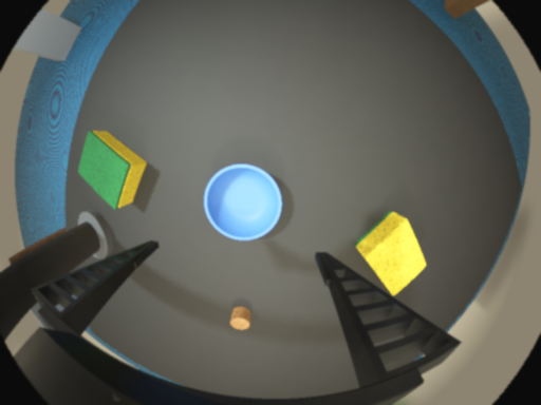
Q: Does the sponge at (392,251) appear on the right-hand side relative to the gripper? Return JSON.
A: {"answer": true}
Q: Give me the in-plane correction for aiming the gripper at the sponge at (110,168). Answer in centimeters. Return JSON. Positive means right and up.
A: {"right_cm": -17.4, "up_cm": 5.3}
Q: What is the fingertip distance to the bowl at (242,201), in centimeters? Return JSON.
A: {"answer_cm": 11.4}
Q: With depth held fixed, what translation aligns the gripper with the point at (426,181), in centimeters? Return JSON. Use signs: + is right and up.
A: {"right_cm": 25.9, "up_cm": 3.1}
